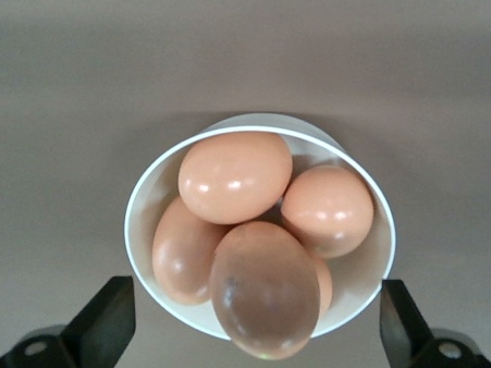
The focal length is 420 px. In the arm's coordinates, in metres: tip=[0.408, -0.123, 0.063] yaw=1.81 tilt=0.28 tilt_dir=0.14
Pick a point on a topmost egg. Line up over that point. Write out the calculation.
Topmost egg: pixel (266, 287)
Where the gripper would land: (261, 287)
Offset right in the image ≈ 0.002 m
Offset up in the image ≈ 0.005 m
Image right, in the arm's axes = (cos(yaw), sin(yaw)) = (cos(1.81), sin(1.81)) = (-0.237, 0.972)
Image up, in the arm's axes = (-sin(yaw), cos(yaw)) = (-0.972, -0.237)
Move = offset right × image right + offset up × image up = 0.002 × (-0.237, 0.972) + 0.005 × (-0.972, -0.237) = (-0.005, 0.001) m
New position = tip + move = (0.408, -0.123) + (-0.005, 0.001) = (0.403, -0.122) m
Length of the move = √((-0.005)² + 0.001²) = 0.005 m
Lined up already (within 0.02 m)? 0.005 < 0.02, so yes
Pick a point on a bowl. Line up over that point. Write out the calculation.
Bowl: pixel (365, 280)
Where the gripper would land: (261, 287)
Offset right in the image ≈ 0.046 m
Offset up in the image ≈ -0.022 m
Image right, in the arm's axes = (cos(yaw), sin(yaw)) = (cos(1.81), sin(1.81)) = (-0.237, 0.972)
Image up, in the arm's axes = (-sin(yaw), cos(yaw)) = (-0.972, -0.237)
Move = offset right × image right + offset up × image up = 0.046 × (-0.237, 0.972) + (-0.022) × (-0.972, -0.237) = (0.010, 0.050) m
New position = tip + move = (0.408, -0.123) + (0.010, 0.050) = (0.418, -0.073) m
Length of the move = √(0.010² + 0.050²) = 0.051 m
Lined up already (within 0.02 m)? 0.051 ≥ 0.02, so no
